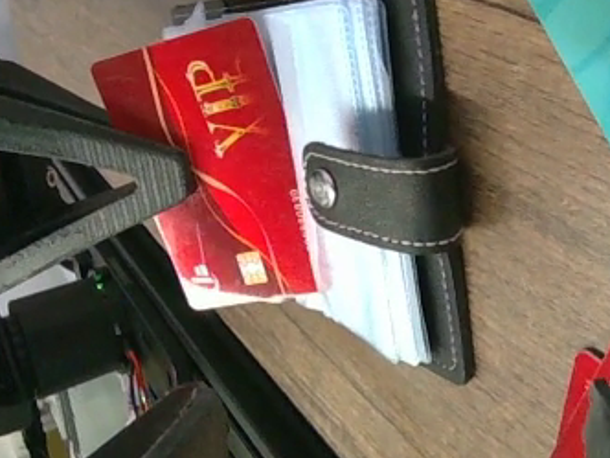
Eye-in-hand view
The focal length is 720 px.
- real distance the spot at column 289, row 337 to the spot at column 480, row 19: 0.17 metres
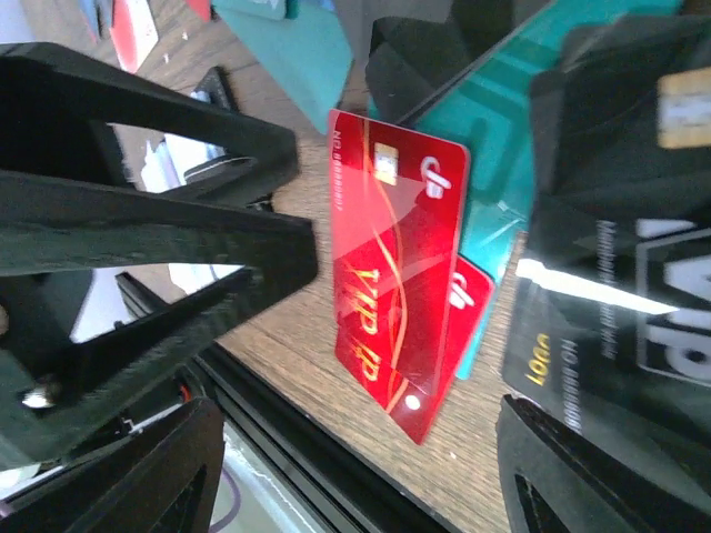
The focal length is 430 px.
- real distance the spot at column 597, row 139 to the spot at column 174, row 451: 0.09 metres
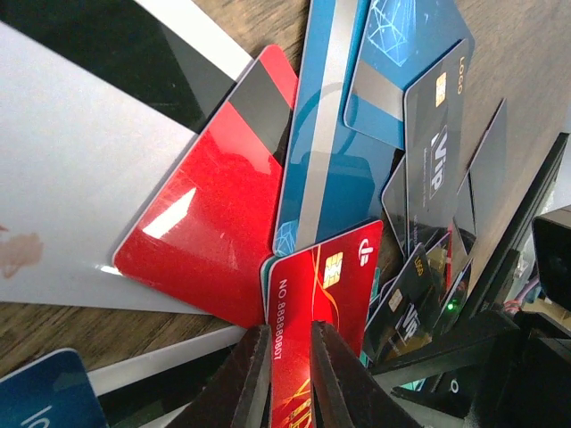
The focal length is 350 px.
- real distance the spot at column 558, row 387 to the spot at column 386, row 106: 0.14 metres
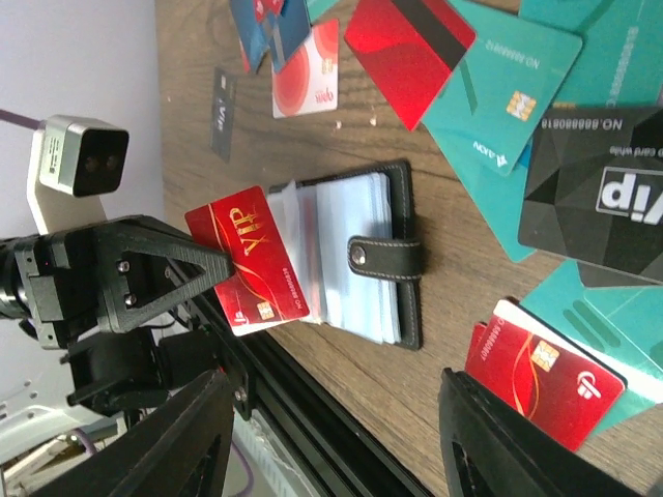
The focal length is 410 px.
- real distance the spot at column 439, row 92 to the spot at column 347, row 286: 0.12 metres
